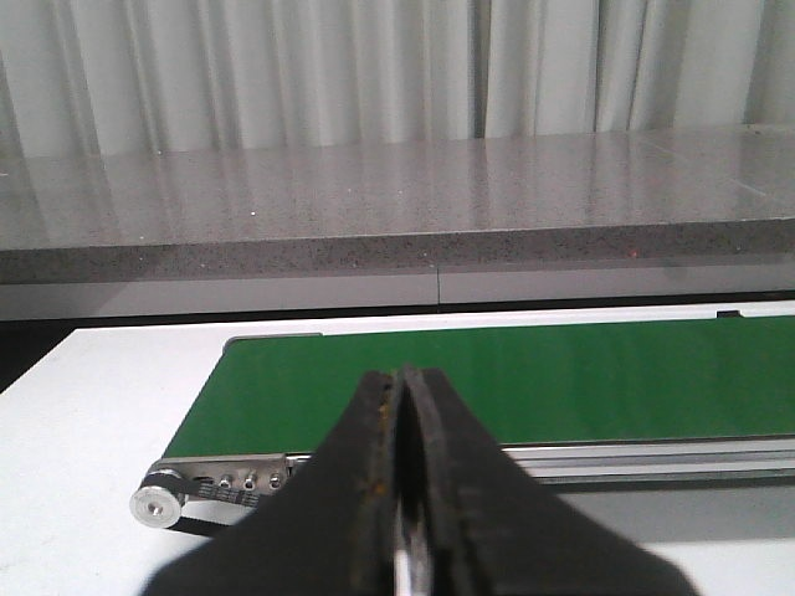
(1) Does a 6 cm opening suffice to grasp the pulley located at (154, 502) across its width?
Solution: yep
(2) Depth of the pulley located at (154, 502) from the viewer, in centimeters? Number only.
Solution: 32.9
